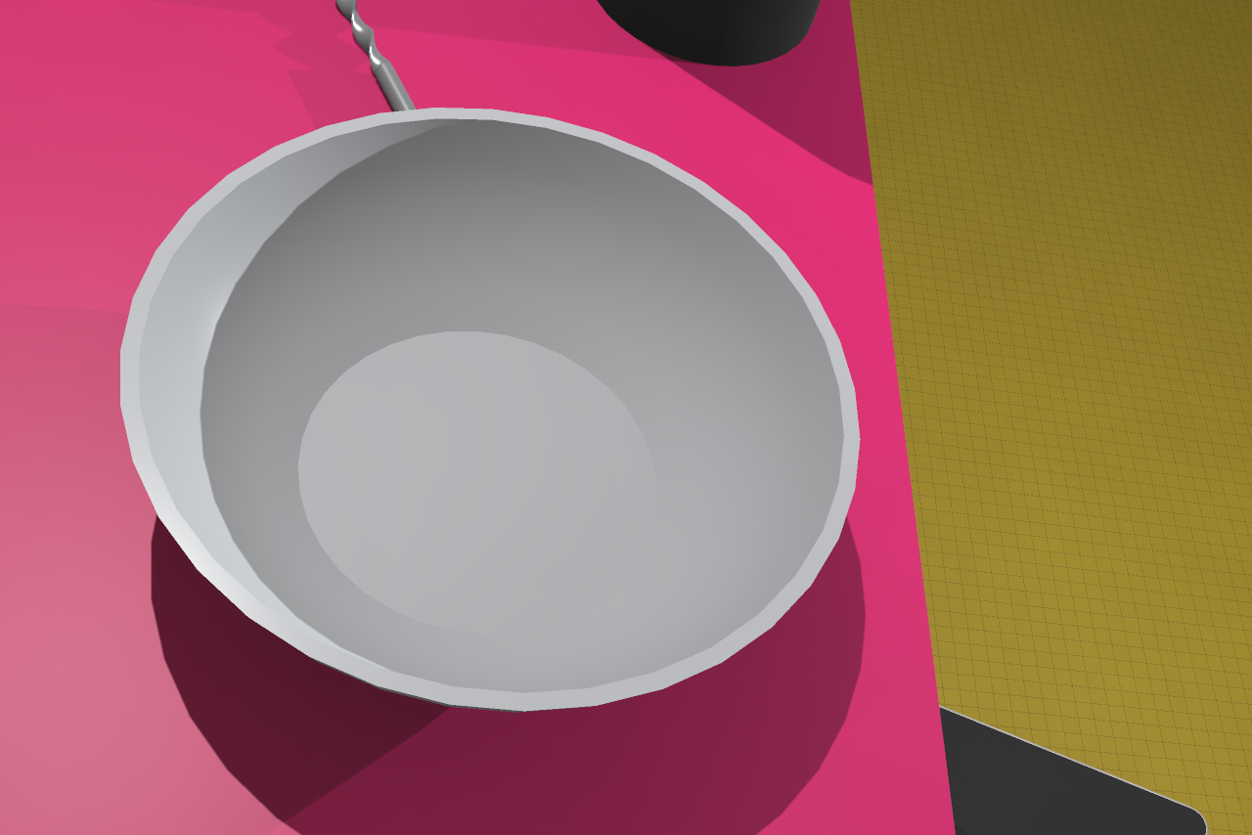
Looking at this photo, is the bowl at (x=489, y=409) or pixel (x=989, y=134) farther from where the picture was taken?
pixel (x=989, y=134)
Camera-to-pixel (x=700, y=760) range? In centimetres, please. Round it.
28 cm
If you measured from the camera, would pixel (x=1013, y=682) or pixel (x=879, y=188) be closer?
pixel (x=1013, y=682)
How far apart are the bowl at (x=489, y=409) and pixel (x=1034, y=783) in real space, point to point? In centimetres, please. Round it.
50 cm
